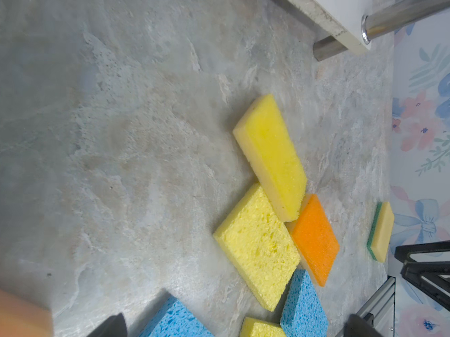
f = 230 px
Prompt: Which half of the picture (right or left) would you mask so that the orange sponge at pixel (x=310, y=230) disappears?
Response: right

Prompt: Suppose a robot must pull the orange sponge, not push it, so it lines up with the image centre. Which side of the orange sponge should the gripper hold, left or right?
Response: left

